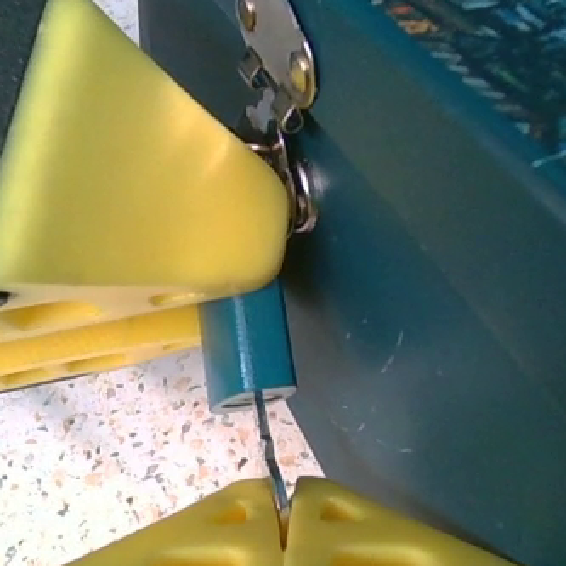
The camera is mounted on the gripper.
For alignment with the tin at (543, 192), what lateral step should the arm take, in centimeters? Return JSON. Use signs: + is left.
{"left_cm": -2.0}
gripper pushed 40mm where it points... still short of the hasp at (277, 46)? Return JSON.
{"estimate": false}
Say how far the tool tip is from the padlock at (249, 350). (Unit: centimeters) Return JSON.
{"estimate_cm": 2.5}
